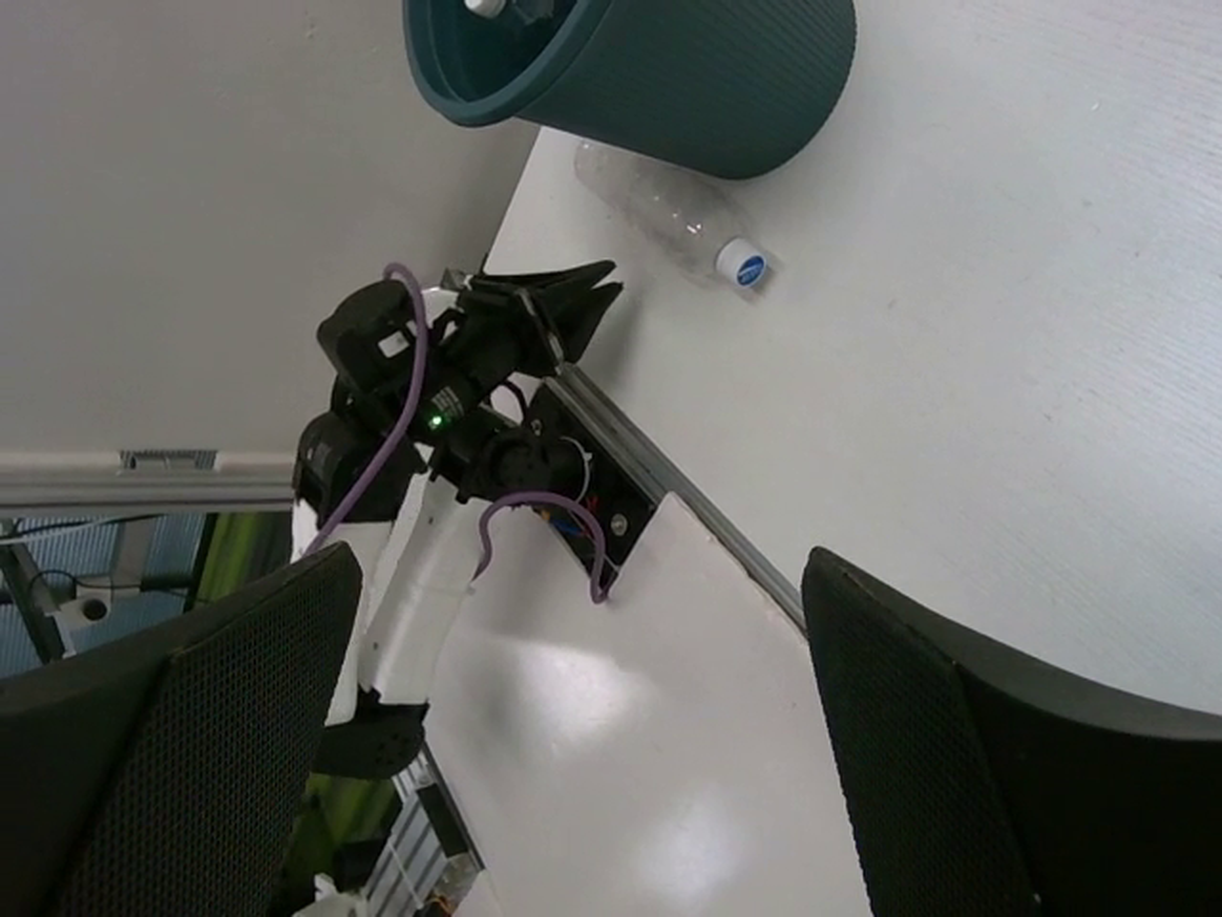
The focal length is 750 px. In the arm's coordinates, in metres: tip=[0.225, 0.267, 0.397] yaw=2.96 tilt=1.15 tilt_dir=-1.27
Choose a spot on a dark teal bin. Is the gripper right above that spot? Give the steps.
Dark teal bin: at (650, 67)
Where the gripper would land: (1098, 530)
Error right in the image ≈ -0.165 m
Error up in the image ≈ 0.255 m
Image right, in the arm's axes = (cos(yaw), sin(yaw)) = (cos(2.96), sin(2.96)) = (-0.984, 0.181)
Image up, in the arm's axes = (-sin(yaw), cos(yaw)) = (-0.181, -0.984)
Move = error right × image right + error up × image up = -0.165 × (-0.984, 0.181) + 0.255 × (-0.181, -0.984) = (0.116, -0.281) m
Target = tip + move = (0.225, 0.267) + (0.116, -0.281) = (0.341, -0.014) m
Distance to move = √(0.116² + (-0.281)²) = 0.304 m
Lined up (within 0.02 m)? 0.304 ≥ 0.02, so no
